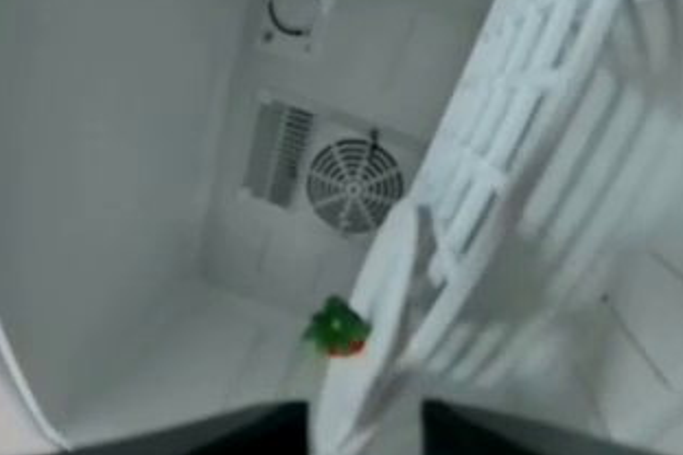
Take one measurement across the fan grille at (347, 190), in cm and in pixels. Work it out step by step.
True size ≈ 8.1 cm
Edges: (324, 222), (381, 147)
Size in the image = √((381 - 324)² + (222 - 147)²) = 94 px
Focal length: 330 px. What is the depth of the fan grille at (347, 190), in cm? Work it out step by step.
Distance = focal length · true size / size in the image = 330 · 8.1 / 94 = 28.4 cm
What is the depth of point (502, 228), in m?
0.094
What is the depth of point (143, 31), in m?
0.141
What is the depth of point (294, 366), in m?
0.304
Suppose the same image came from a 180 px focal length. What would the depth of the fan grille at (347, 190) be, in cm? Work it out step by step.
Distance = focal length · true size / size in the image = 180 · 8.1 / 94 = 15.5 cm
